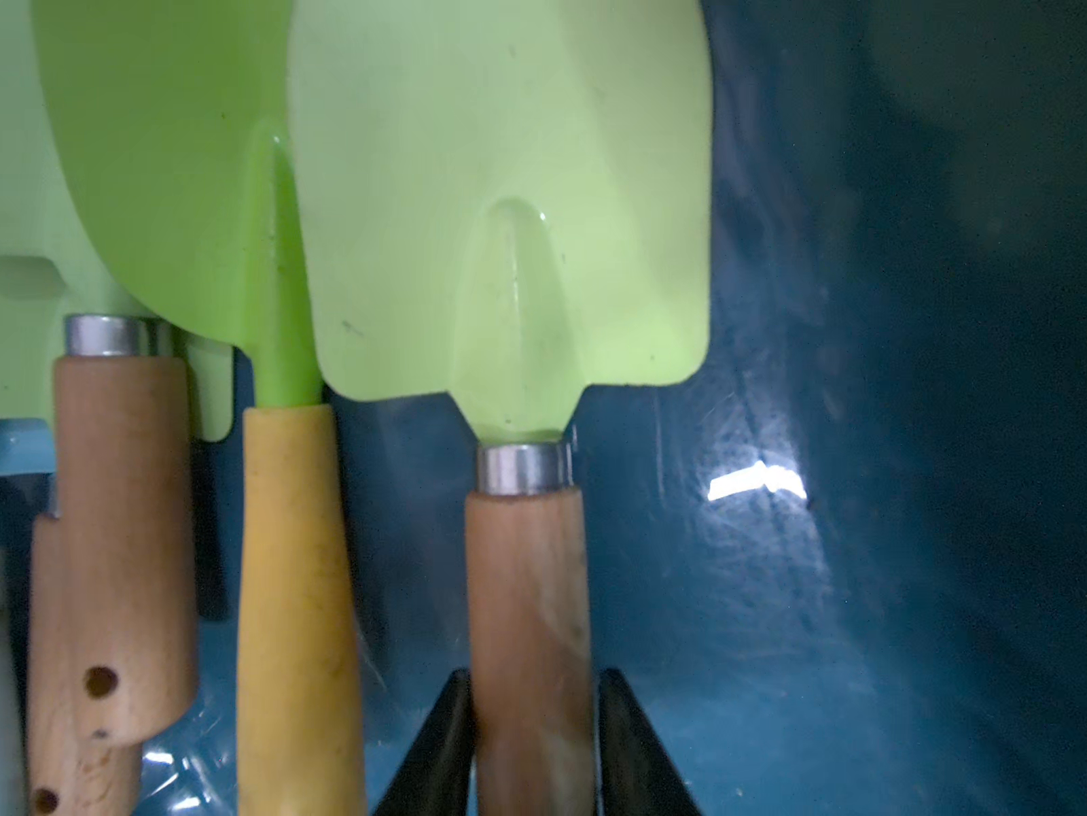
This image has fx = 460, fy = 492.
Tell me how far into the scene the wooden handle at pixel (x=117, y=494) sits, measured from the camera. 0.094 meters.
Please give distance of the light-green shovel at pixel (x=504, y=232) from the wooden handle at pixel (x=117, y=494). Roughly 0.094 meters.
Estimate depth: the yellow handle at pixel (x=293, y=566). 0.091 meters from the camera.
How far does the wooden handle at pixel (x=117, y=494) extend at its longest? Roughly 0.080 meters at its longest.
